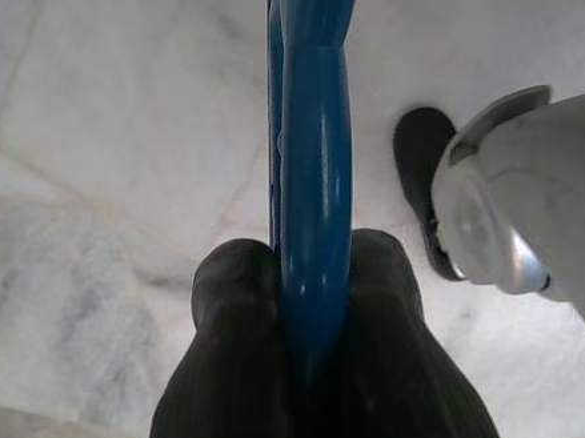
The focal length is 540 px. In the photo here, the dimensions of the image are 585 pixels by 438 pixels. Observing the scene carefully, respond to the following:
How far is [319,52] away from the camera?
0.220 feet

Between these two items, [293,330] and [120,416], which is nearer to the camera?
[293,330]

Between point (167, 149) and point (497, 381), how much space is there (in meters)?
0.485

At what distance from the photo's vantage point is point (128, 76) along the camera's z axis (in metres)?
0.610

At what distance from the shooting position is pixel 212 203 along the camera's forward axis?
0.633m

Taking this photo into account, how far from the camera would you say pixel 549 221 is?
0.686 ft

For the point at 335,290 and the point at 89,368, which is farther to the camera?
the point at 89,368

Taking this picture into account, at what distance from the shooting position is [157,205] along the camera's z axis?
2.104ft

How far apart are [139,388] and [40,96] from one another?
0.396 meters

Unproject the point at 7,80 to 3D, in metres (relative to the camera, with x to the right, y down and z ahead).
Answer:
(-0.345, -0.168, 0.627)

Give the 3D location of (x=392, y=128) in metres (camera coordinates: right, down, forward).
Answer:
(0.108, -0.098, 0.599)

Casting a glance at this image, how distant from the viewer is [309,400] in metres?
0.068

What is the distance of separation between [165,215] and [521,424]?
50.7cm

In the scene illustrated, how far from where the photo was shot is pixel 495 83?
58.2cm

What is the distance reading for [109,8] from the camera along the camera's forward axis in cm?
59.6

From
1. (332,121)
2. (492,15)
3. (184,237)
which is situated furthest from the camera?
(184,237)

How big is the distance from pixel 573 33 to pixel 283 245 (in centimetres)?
60.6

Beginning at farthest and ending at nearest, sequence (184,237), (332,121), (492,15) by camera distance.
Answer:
(184,237) → (492,15) → (332,121)

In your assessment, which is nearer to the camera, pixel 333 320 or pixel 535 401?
pixel 333 320

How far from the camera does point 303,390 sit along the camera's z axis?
68mm

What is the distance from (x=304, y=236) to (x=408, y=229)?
1.870ft

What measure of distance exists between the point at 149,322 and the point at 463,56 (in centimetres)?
48.4

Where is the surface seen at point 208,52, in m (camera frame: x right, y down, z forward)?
(-0.094, -0.184, 0.595)
